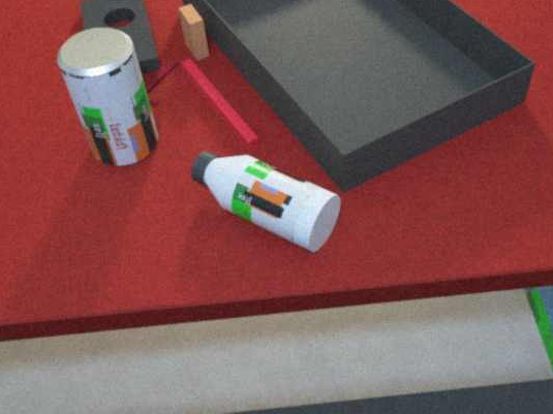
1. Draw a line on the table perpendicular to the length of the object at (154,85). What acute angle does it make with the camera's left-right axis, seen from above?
37 degrees
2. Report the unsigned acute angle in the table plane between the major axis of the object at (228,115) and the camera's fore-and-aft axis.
27 degrees
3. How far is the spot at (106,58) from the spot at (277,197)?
190 mm
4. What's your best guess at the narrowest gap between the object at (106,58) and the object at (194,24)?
108 mm
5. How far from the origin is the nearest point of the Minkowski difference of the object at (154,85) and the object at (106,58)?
29 mm
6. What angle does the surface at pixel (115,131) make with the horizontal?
90 degrees
